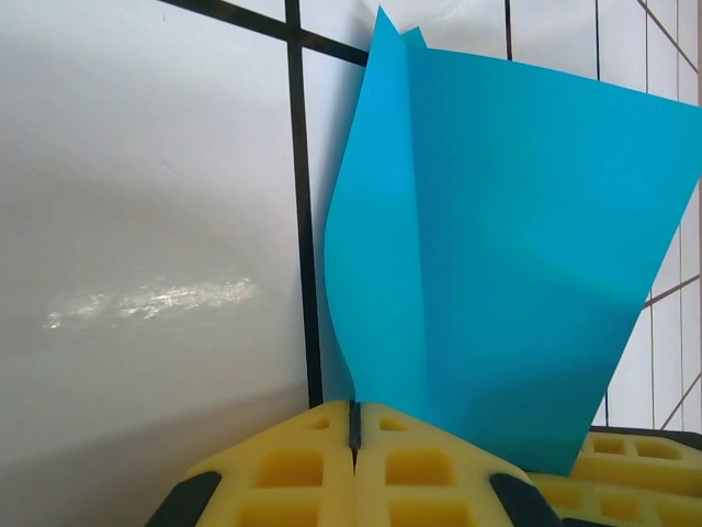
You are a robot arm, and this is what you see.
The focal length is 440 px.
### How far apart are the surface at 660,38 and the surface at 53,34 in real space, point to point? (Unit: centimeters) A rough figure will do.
40 cm.

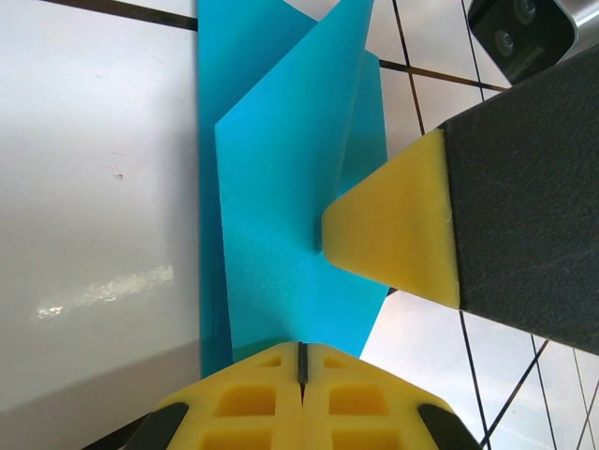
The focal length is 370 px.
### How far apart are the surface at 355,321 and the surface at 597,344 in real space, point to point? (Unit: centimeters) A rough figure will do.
7 cm.

